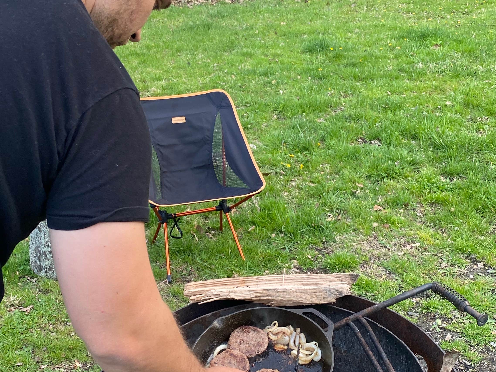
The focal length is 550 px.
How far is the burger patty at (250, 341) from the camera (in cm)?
217.4
